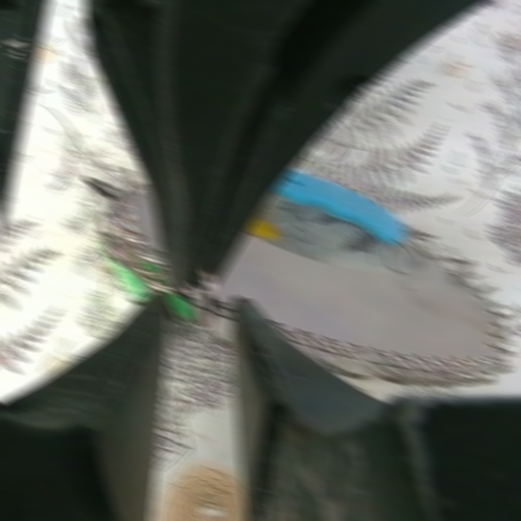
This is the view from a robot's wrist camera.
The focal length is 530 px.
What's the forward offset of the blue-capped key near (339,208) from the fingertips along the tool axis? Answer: Roughly 0.098 m.
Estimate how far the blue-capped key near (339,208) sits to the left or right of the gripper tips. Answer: 0.068 m to the right.
